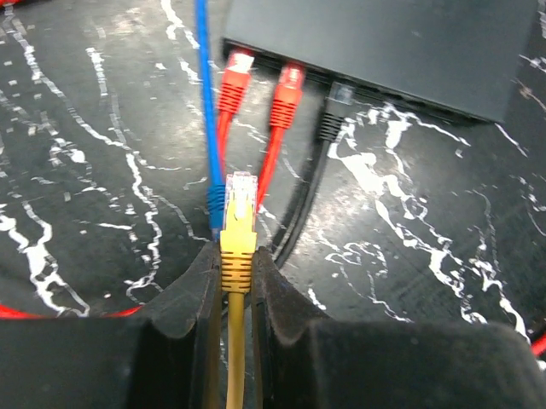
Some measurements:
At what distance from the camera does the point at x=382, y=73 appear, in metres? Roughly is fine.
0.20 m.
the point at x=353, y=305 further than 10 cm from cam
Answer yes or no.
Yes.
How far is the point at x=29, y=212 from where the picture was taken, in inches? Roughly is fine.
8 in.
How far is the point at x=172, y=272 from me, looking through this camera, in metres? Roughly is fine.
0.21 m.
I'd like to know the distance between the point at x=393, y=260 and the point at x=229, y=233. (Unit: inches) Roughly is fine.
5 in.
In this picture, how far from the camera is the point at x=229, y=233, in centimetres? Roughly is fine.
13 cm.
